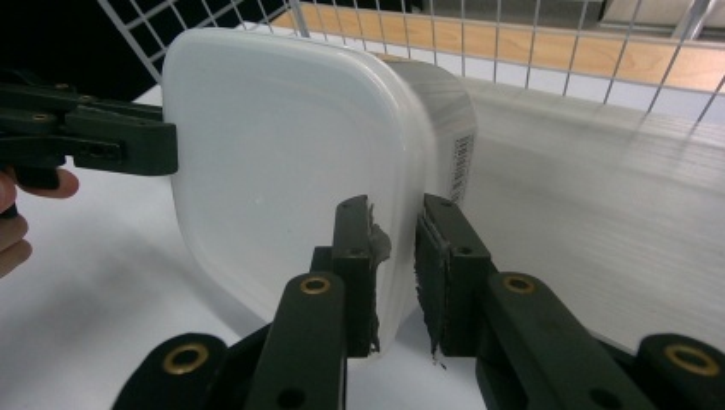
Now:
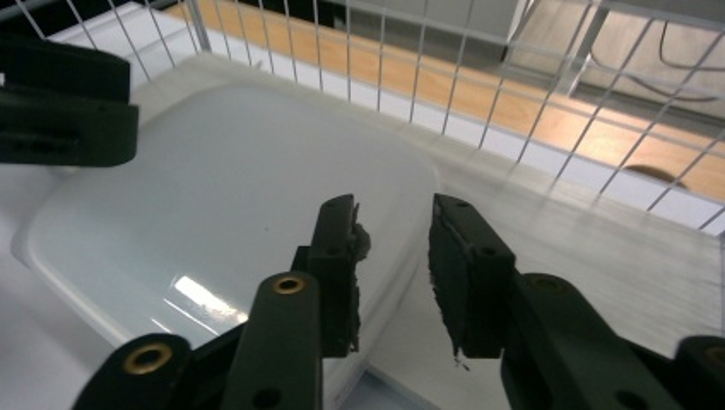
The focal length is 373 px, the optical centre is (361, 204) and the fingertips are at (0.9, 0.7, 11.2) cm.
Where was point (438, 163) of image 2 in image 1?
[521, 114]
